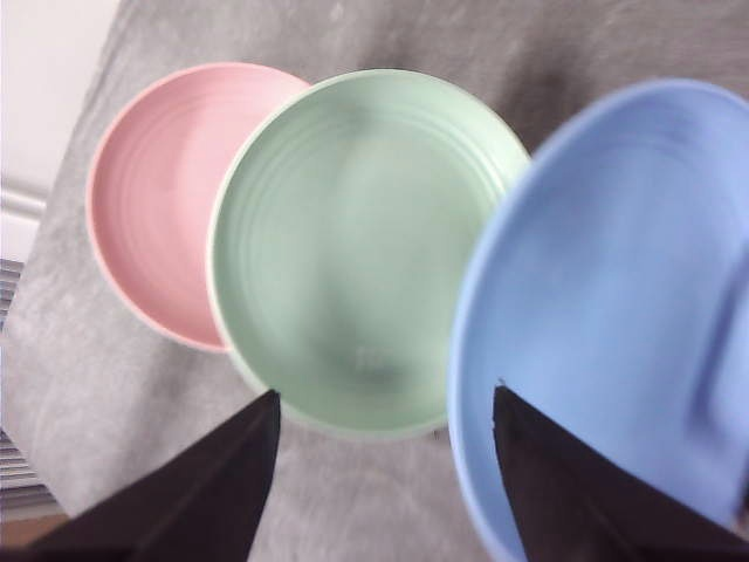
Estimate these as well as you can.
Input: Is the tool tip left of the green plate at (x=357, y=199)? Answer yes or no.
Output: No.
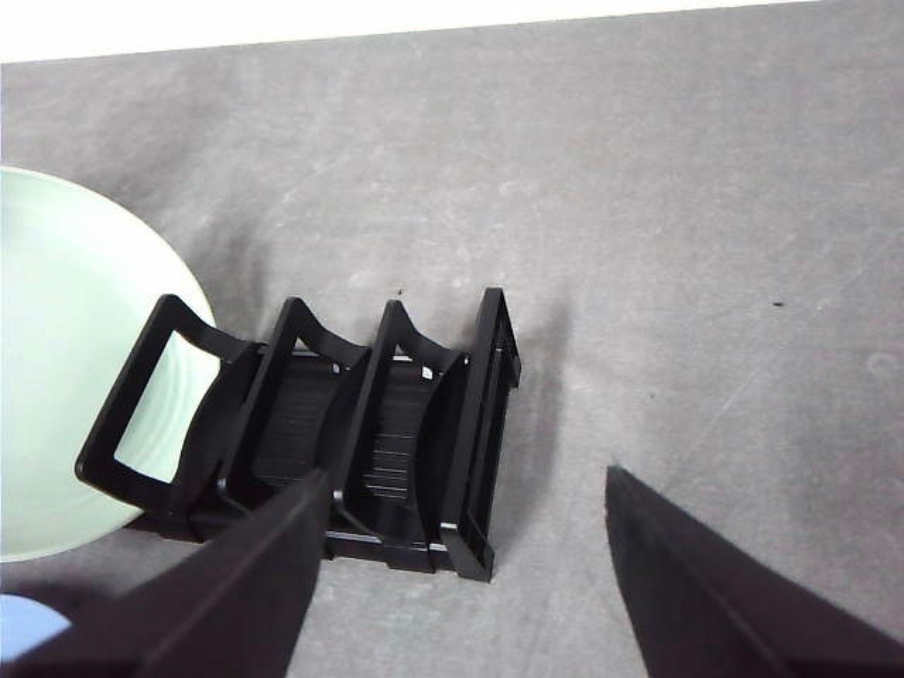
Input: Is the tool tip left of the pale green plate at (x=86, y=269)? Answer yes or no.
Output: No.
